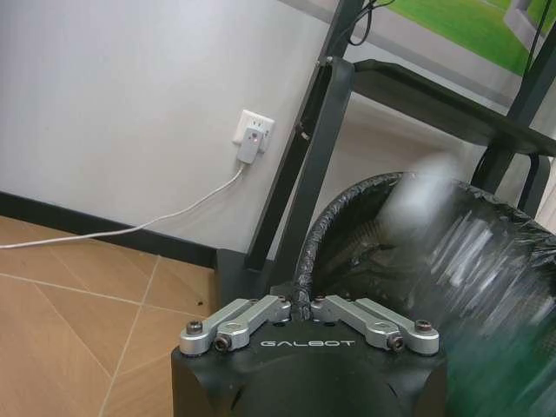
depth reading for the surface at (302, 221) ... 628 mm
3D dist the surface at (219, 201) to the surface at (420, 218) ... 702 mm
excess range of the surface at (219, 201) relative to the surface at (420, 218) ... 649 mm
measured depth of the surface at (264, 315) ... 146 mm
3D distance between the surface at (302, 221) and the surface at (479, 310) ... 400 mm
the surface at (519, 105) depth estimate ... 846 mm
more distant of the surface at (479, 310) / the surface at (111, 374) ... The surface at (111, 374)
